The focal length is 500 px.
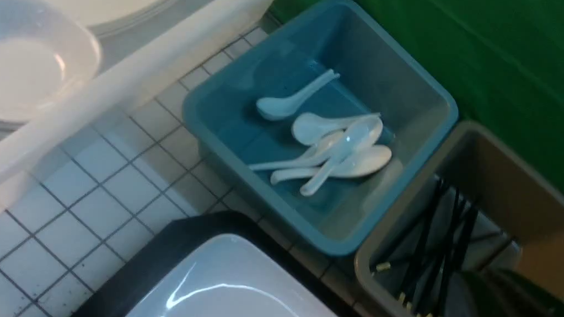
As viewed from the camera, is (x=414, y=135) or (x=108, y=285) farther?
(x=414, y=135)

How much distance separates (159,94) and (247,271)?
0.233 metres

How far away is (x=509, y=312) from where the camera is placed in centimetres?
8.7

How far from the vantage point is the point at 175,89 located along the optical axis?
1.991 ft

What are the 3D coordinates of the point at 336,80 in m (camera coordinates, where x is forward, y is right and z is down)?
(0.705, 0.076, -0.110)

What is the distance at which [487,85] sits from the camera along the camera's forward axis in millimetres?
601

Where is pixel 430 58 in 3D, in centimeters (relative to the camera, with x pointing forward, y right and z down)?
(62.8, 18.6, -12.6)

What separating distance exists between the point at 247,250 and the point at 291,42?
0.252 m

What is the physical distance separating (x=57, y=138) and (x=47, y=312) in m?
0.170

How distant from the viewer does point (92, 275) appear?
0.477 meters

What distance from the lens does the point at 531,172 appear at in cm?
62.5

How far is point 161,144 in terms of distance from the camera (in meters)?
0.566

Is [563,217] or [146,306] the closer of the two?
[146,306]

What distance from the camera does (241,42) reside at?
0.677m

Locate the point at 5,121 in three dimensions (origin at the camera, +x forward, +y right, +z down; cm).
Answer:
(43.3, -23.2, -3.1)

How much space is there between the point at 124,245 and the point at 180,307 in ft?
0.271

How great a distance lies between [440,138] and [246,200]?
0.249 metres

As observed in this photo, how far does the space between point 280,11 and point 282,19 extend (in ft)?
0.036

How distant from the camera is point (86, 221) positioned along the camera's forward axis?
0.498 metres

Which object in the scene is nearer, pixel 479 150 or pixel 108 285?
pixel 108 285

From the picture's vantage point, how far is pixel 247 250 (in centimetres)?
52.1
